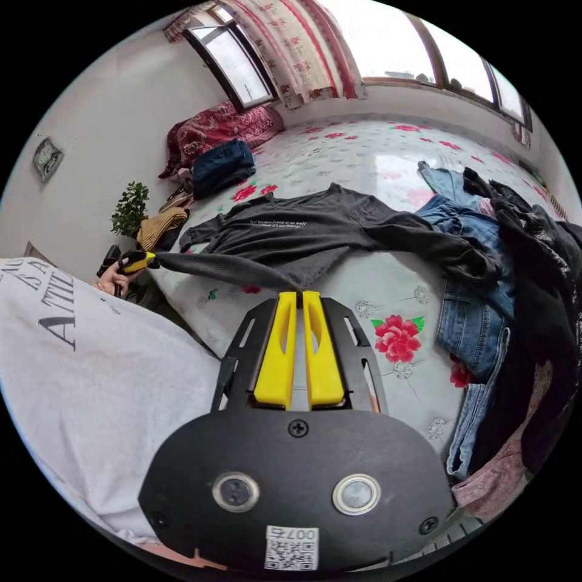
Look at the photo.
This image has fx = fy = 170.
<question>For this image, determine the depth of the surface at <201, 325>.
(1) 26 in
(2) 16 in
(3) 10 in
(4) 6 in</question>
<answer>2</answer>
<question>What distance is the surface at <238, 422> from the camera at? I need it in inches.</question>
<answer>2 in</answer>
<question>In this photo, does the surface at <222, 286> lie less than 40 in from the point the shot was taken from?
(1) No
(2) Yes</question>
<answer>2</answer>
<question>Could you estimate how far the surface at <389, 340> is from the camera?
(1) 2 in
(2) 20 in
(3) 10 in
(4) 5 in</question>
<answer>3</answer>
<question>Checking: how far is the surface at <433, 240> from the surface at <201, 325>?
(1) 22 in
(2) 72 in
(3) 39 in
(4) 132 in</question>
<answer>1</answer>
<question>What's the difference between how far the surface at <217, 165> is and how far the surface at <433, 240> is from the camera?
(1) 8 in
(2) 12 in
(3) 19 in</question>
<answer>3</answer>
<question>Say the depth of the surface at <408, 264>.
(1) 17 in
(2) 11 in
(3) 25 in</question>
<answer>2</answer>
